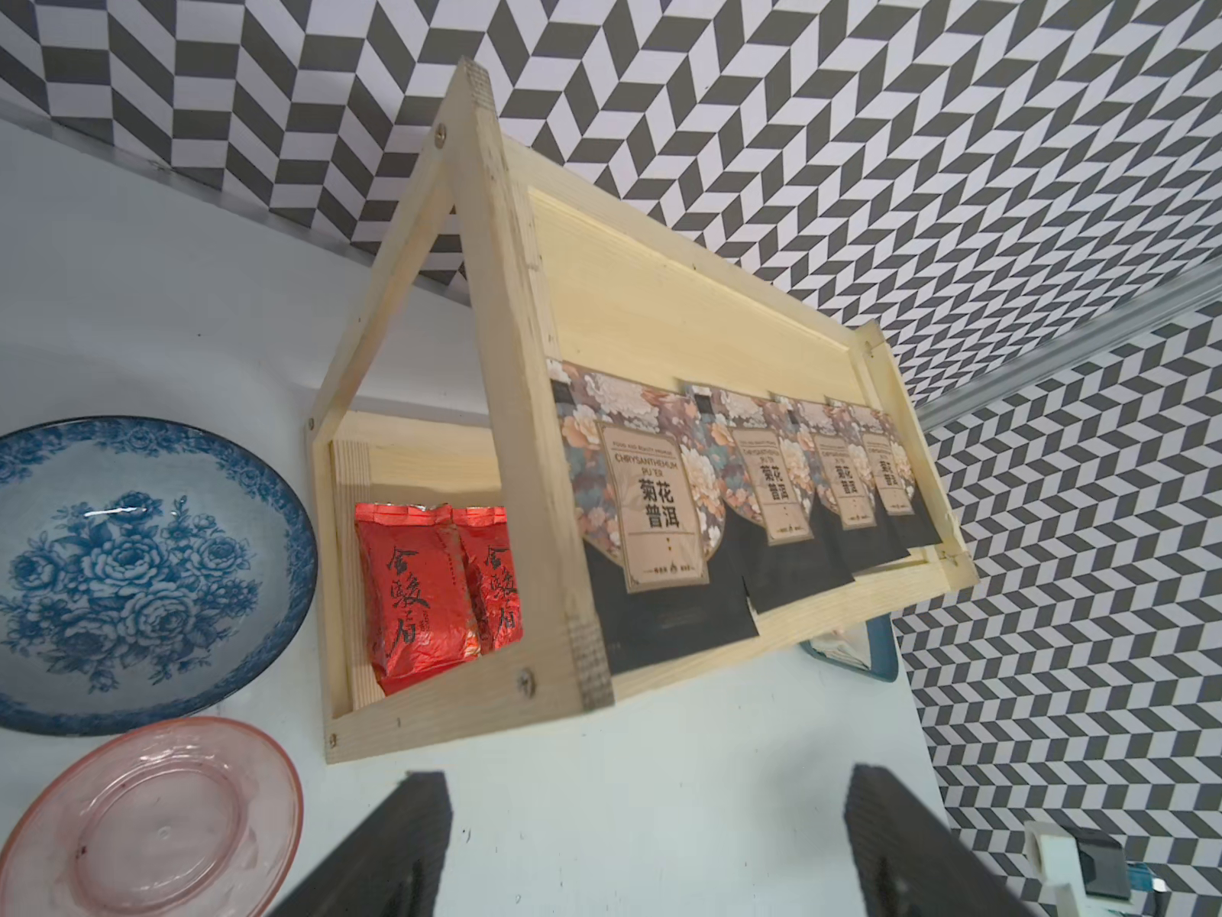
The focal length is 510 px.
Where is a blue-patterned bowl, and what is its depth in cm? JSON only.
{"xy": [84, 571], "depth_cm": 22.5}
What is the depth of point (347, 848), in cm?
7.0
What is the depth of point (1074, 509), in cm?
66.5
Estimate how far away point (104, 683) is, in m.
0.212
